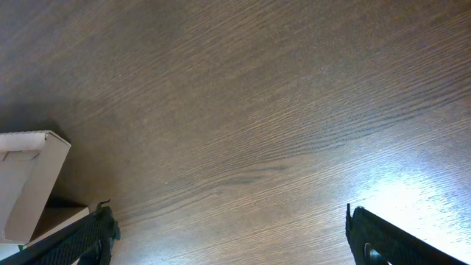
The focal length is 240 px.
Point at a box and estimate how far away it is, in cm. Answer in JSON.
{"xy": [33, 150], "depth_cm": 34.5}
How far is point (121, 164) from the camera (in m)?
0.357
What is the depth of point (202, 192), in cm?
34.2
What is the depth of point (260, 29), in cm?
28.9
